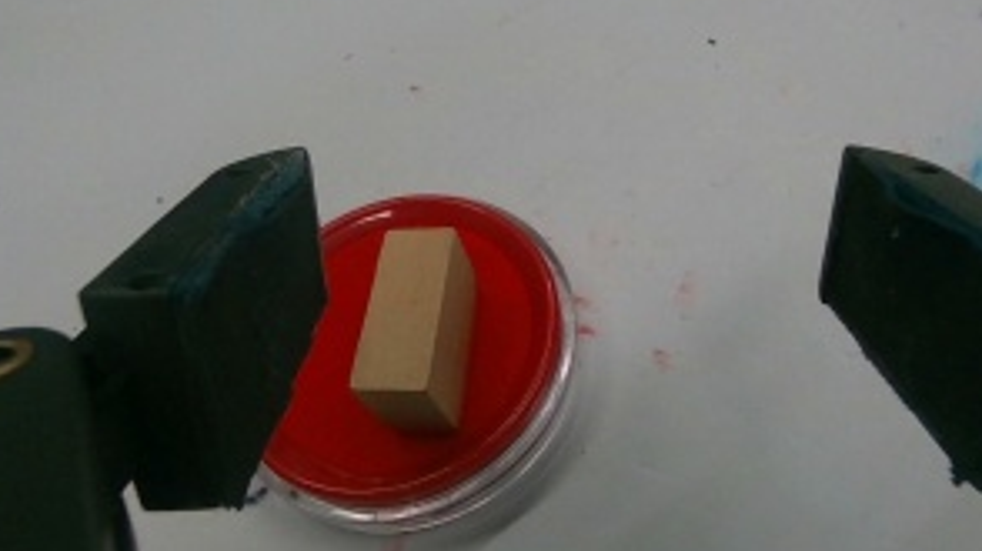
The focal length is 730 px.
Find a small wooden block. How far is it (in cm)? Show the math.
Pixel: (412, 348)
Endpoints: (402, 429), (424, 233)
Span in the image = √((424 - 402)² + (429 - 233)²) = 197 px
Actual span ≈ 3.9 cm
Distance = focal length × actual span / span in the image = 730 × 3.9 / 197 = 14.5 cm
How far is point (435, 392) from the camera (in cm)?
13.2
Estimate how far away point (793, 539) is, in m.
0.14
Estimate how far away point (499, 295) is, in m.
0.16
